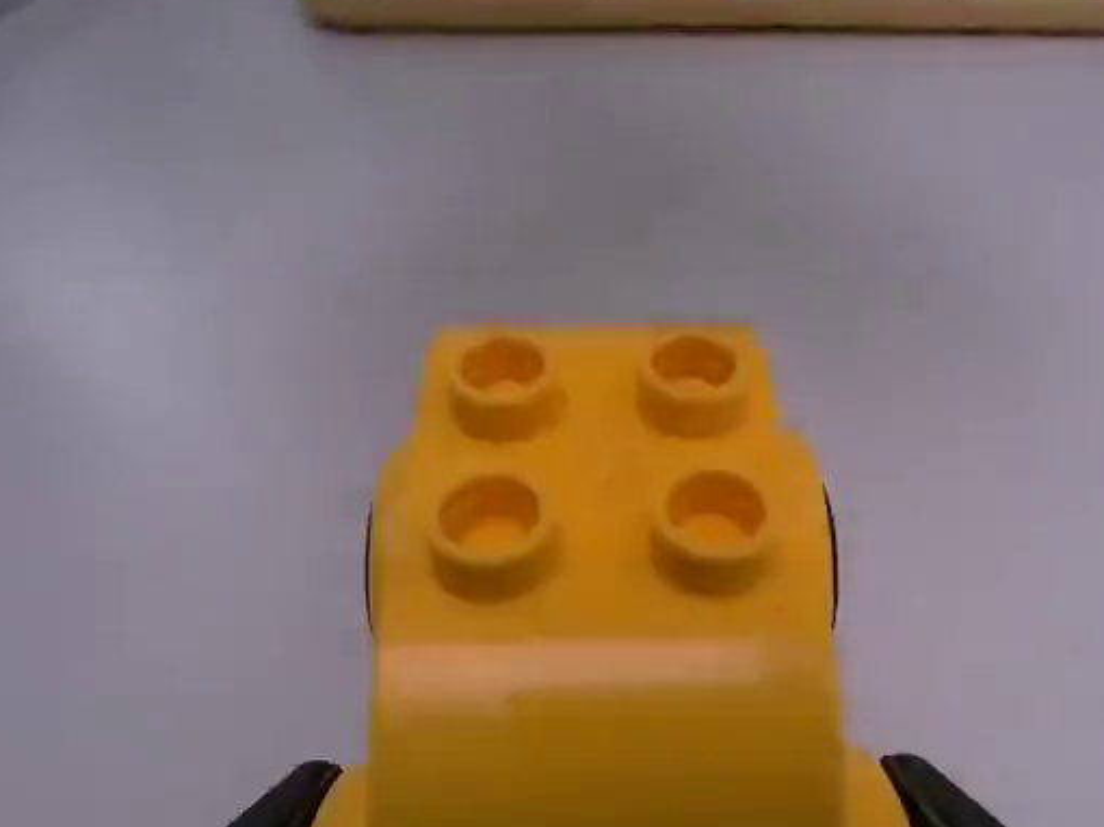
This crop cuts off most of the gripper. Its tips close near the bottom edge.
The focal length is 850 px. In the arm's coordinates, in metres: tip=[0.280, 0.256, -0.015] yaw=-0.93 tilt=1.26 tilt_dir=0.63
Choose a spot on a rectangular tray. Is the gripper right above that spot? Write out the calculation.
Rectangular tray: at (877, 1)
Spot straight below the gripper: (623, 808)
Error right in the picture: about 0.109 m
Error up in the picture: about 0.353 m
Picture right, in the arm's axes = (cos(yaw), sin(yaw)) = (cos(-0.93), sin(-0.93)) = (0.598, -0.802)
Picture up, in the arm's axes = (-sin(yaw), cos(yaw)) = (0.802, 0.598)
Move = error right * picture right + error up * picture up = 0.109 * (0.598, -0.802) + 0.353 * (0.802, 0.598) = (0.348, 0.124) m
New position = tip + move = (0.280, 0.256) + (0.348, 0.124) = (0.628, 0.380) m
Distance to move = sqrt(0.348^2 + 0.124^2) = 0.369 m
Lined up (within 0.02 m)? 0.369 >= 0.02, so no
